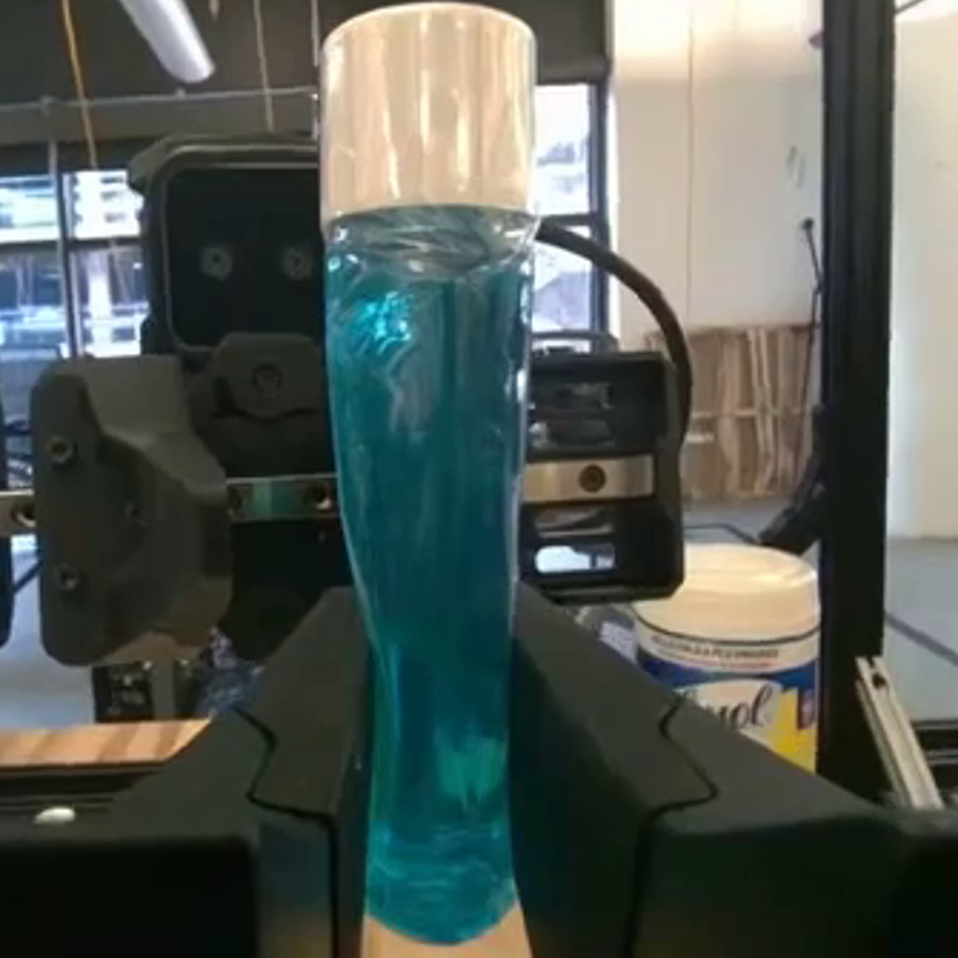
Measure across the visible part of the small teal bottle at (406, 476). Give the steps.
Actual size ≈ 1.8 cm
Opposite edges: (338, 476), (519, 476)
Apparent size = 519 - 338 = 181 px
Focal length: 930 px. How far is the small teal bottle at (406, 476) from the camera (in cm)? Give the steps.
Depth = focal length * actual size / apparent size = 930 * 1.8 / 181 = 9.2 cm
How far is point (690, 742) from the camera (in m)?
0.068
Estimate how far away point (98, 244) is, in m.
4.784
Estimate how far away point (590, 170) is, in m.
4.879
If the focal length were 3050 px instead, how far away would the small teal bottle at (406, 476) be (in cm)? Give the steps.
Depth = focal length * actual size / apparent size = 3050 * 1.8 / 181 = 30.3 cm
